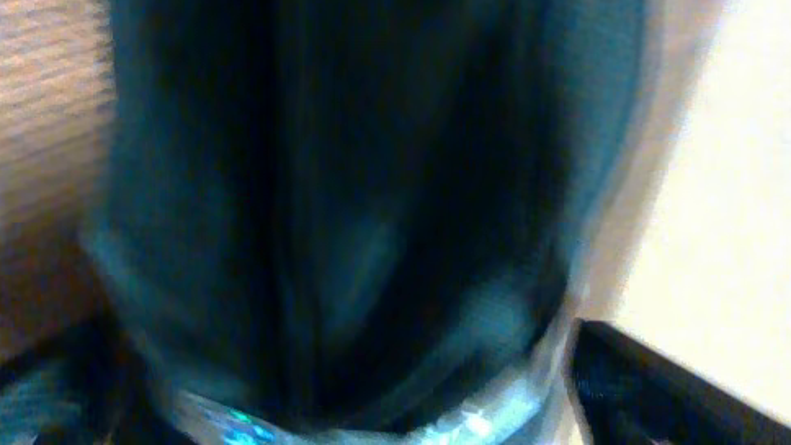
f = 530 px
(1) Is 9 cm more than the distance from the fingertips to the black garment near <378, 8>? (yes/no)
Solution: yes
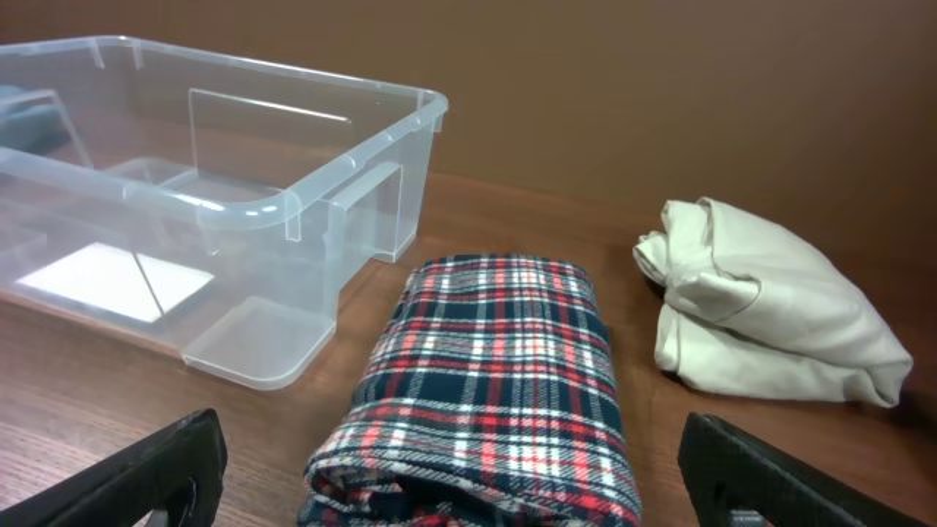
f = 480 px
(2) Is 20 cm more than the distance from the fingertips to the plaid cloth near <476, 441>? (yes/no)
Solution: yes
